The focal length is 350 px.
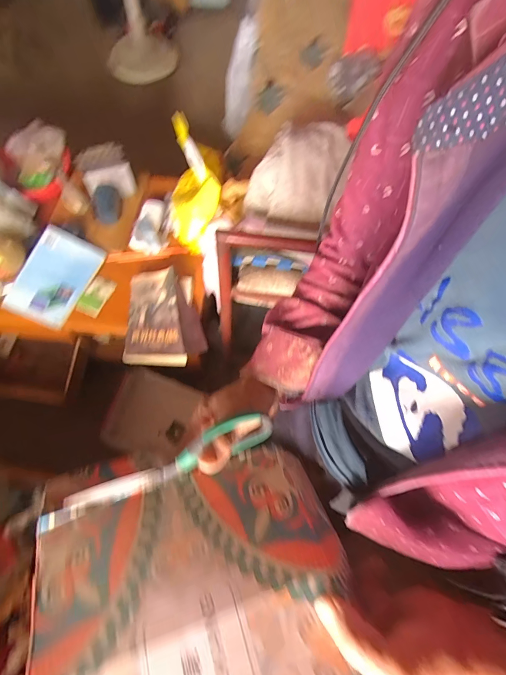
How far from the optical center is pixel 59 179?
1.07 m

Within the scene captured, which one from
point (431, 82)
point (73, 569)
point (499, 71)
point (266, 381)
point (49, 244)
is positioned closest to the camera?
point (499, 71)

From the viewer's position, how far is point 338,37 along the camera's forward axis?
1273mm

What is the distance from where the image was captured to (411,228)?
193 millimetres

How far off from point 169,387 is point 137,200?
2.257 ft

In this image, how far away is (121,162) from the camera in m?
1.06

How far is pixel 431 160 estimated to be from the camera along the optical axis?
6.86 inches

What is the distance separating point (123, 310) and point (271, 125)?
2.473ft

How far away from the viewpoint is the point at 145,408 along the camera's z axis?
4.338ft

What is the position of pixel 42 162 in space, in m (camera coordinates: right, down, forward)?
(-0.671, -0.559, 1.102)

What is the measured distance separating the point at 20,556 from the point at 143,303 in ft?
2.15

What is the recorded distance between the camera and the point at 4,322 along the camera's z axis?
1.03 meters

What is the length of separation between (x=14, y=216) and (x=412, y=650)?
1.29 m

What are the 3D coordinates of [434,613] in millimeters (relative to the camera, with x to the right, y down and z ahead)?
(149, 226, 283)

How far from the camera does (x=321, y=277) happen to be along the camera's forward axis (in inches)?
16.73

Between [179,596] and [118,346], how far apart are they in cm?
109.1

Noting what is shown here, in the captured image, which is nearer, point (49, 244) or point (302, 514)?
point (302, 514)

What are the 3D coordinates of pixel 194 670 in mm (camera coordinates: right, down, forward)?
(-43, 246, 255)

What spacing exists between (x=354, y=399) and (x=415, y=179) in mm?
270

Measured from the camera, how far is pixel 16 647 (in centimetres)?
58.6

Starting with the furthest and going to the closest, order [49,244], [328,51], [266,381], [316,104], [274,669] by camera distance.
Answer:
[328,51], [316,104], [49,244], [266,381], [274,669]

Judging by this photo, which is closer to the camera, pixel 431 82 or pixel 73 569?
pixel 431 82
